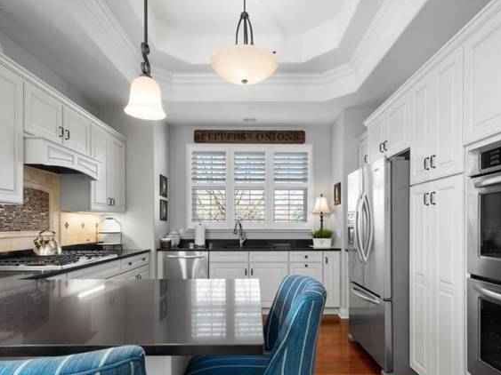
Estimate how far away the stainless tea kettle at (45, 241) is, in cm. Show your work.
Endpoints: (33, 247), (61, 247)
Physical span: about 23.6 cm
Span in the image = 61 - 33 = 28 px
Focal length: about 330 px
Depth = focal length * physical span / span in the image = 330 * 23.6 / 28 = 278.1 cm
